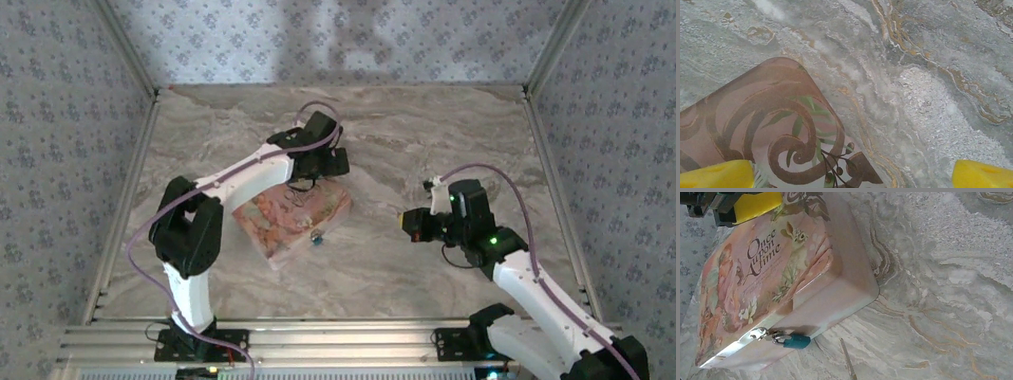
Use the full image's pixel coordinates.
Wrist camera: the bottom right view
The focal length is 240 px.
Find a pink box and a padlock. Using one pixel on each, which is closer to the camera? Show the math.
Pink box: pixel (775, 273), depth ≈ 24.9 cm
Padlock: pixel (796, 342), depth ≈ 28.7 cm
Depths: 24.9 < 28.7
Closer to the camera: pink box
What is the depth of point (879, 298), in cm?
27.0
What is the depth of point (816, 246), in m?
0.220
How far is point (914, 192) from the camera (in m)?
0.279
